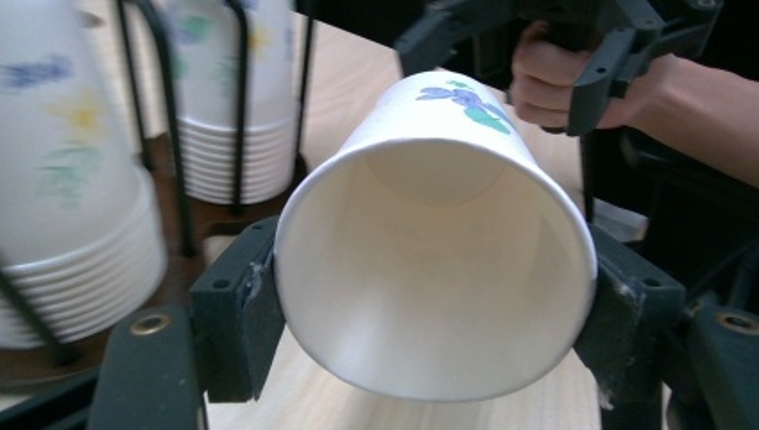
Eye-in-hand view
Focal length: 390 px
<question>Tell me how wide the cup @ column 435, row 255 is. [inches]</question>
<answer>2.4 inches wide.</answer>
